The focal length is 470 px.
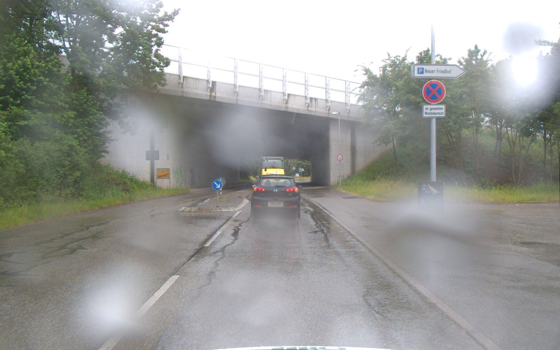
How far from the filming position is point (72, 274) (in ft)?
23.5

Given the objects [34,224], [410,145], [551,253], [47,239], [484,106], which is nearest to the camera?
[551,253]

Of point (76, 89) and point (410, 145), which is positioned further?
point (76, 89)

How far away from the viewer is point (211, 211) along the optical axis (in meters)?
18.6

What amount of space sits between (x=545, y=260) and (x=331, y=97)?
1519 inches

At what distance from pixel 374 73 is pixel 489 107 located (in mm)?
21730

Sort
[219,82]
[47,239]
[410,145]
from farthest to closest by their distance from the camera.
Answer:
[219,82]
[410,145]
[47,239]

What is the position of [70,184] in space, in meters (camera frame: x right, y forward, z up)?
(-9.27, 20.39, -0.50)

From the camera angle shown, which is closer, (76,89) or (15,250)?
(15,250)

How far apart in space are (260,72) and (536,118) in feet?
77.9

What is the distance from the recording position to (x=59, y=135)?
61.9 ft

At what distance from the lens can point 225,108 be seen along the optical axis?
42543 mm

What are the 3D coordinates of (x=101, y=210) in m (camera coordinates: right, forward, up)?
(-7.81, 20.09, -1.54)

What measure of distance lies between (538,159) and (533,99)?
32.8 m

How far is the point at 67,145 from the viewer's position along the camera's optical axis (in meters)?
19.7

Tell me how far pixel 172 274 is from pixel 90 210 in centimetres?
1354

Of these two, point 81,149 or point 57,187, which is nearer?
point 57,187

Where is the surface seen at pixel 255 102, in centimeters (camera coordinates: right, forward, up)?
(-258, 4195, 591)

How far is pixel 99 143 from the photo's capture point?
2210 centimetres

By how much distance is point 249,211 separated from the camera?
19267 mm

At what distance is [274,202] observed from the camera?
15.5 m

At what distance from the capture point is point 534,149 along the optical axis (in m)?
58.3

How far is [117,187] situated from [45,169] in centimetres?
1273
